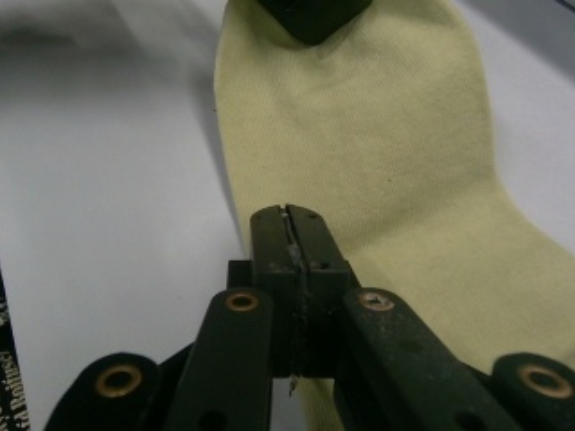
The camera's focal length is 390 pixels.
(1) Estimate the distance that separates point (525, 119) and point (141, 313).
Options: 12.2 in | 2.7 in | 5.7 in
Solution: 5.7 in
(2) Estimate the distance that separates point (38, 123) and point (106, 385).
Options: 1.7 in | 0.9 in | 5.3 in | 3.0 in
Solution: 5.3 in
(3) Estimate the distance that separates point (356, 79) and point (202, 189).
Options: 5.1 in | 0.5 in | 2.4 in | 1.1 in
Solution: 2.4 in
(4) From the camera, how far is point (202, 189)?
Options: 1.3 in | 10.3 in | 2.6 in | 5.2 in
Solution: 5.2 in
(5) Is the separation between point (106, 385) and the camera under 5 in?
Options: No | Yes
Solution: Yes
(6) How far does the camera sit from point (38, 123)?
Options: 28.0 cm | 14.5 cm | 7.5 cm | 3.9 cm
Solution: 14.5 cm
